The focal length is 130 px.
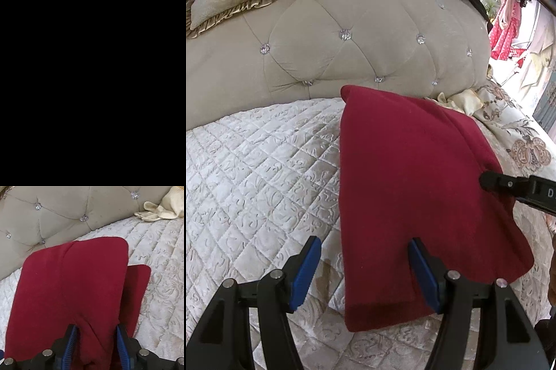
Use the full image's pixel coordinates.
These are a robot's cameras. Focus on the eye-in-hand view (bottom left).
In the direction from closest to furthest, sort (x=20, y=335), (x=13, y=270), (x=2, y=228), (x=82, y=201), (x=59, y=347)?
1. (x=59, y=347)
2. (x=20, y=335)
3. (x=82, y=201)
4. (x=2, y=228)
5. (x=13, y=270)

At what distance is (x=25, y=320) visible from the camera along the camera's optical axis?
0.163 m

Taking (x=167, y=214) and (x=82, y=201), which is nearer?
(x=167, y=214)

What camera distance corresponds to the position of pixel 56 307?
147 millimetres

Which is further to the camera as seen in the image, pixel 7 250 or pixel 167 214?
pixel 7 250

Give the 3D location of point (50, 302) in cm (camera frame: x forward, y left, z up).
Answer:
(15.5, 5.2, -3.0)

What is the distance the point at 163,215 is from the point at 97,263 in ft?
0.782

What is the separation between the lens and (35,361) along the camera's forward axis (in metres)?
0.062

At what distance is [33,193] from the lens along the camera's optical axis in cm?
28.2

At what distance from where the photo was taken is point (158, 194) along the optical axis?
272 millimetres

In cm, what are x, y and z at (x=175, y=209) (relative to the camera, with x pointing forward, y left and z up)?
(24.1, -19.8, 17.4)

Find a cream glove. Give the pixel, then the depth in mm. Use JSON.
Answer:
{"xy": [169, 205], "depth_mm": 253}

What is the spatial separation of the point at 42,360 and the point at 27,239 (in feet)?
1.316

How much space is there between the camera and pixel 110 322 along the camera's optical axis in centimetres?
10.9

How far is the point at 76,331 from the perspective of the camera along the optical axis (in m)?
0.109

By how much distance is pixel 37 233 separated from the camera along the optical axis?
36.4cm

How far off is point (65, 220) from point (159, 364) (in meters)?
0.370

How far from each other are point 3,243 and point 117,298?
1.549 feet
